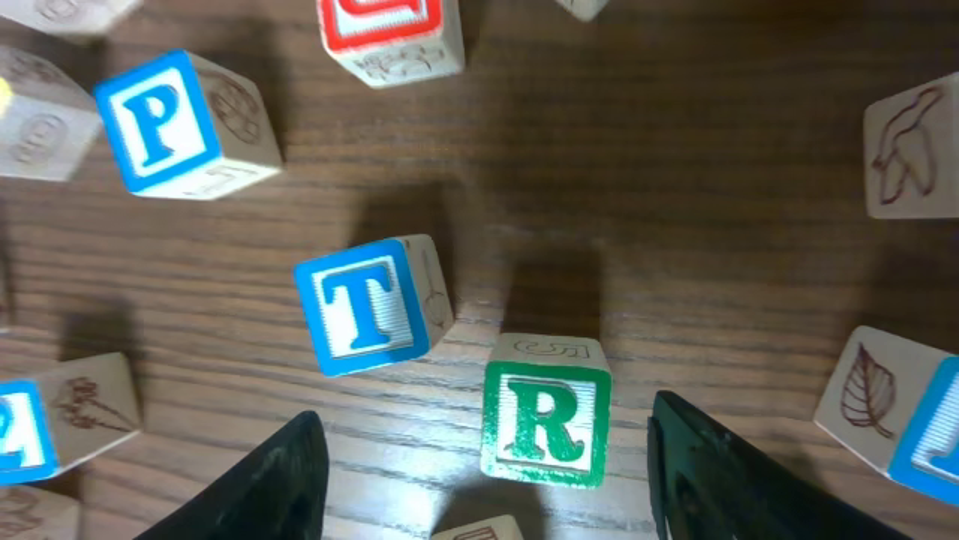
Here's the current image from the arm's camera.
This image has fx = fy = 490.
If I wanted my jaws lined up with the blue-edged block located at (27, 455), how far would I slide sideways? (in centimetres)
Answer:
13.1 centimetres left
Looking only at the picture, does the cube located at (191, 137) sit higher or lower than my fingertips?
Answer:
higher
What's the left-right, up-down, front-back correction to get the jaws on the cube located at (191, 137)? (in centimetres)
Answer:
7.3 centimetres left; 5.0 centimetres up; 5.5 centimetres forward
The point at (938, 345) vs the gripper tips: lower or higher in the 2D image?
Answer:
higher
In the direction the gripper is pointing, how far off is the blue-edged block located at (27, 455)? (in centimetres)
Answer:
~3.3 centimetres
